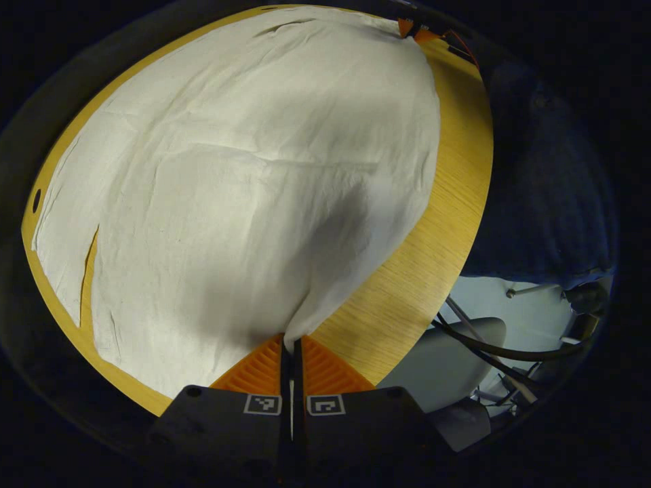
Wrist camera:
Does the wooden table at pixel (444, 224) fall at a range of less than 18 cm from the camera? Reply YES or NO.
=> YES
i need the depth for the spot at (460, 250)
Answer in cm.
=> 13 cm
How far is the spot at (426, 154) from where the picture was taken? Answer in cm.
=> 13 cm
